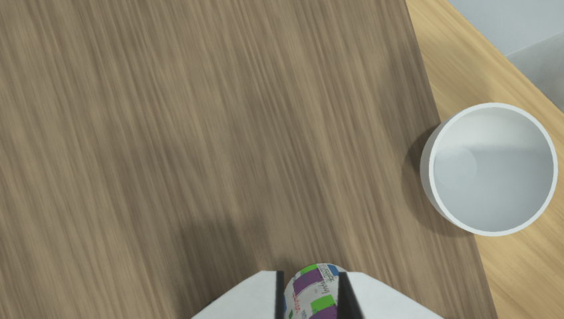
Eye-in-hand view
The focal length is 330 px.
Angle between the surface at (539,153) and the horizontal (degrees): 82
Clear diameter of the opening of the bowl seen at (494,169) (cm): 8.8
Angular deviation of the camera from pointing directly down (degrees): 3
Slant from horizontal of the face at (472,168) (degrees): 0
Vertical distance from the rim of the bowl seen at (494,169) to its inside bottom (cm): 4.6
